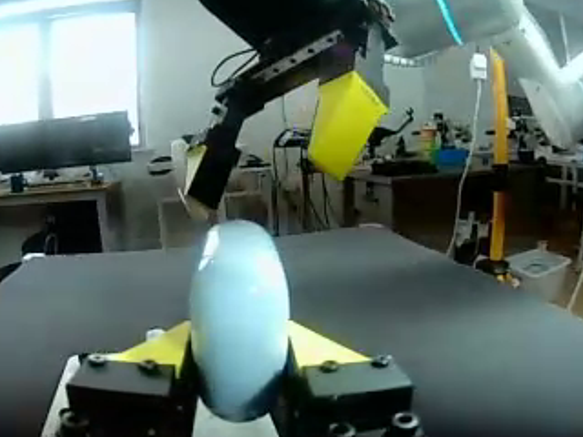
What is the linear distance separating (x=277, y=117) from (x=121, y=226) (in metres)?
1.382

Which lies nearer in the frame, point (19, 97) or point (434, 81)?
point (19, 97)

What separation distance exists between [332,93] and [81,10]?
301.3 centimetres

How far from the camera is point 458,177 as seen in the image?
1655 mm

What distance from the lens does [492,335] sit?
325mm

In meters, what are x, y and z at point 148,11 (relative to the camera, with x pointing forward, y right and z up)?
(2.379, -1.022, 1.519)

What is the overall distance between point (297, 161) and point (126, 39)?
1563mm

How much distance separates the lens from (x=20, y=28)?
6.939ft

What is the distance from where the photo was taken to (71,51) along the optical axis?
230.1cm

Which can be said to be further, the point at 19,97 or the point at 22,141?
the point at 19,97

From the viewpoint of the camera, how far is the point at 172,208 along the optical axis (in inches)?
93.66

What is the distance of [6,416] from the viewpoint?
20.2 centimetres

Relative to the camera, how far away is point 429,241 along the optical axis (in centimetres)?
166.2

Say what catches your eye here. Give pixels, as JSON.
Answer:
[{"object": "case", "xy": [239, 315]}]

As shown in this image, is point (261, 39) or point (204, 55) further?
point (204, 55)

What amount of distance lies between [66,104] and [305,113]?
5.896 feet

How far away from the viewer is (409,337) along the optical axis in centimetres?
34.4

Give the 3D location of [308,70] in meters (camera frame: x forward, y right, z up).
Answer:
(0.220, 0.012, 0.089)
